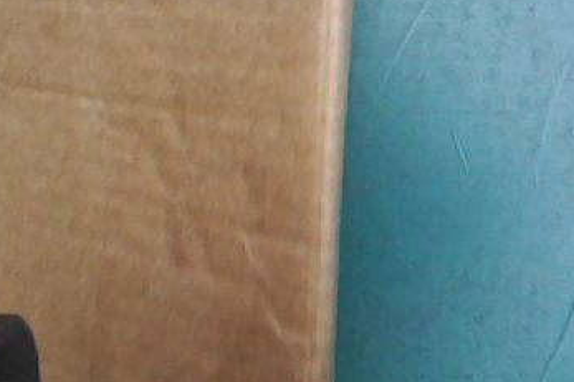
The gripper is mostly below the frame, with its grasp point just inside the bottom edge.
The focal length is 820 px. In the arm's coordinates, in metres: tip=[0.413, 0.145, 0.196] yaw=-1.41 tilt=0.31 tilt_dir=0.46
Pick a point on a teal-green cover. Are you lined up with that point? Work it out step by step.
Teal-green cover: at (558, 136)
Where the gripper would land: (332, 374)
Offset right in the picture: about 0.054 m
Offset up in the picture: about 0.034 m
Picture right, in the arm's axes = (cos(yaw), sin(yaw)) = (cos(-1.41), sin(-1.41)) = (0.160, -0.987)
Picture up, in the arm's axes = (-sin(yaw), cos(yaw)) = (0.987, 0.160)
Move = offset right * picture right + offset up * picture up = 0.054 * (0.160, -0.987) + 0.034 * (0.987, 0.160) = (0.042, -0.048) m
Target = tip + move = (0.413, 0.145) + (0.042, -0.048) = (0.455, 0.097) m
Length of the move = sqrt(0.042^2 + (-0.048)^2) = 0.064 m
Lined up (within 0.02 m)? 0.064 >= 0.02, so no
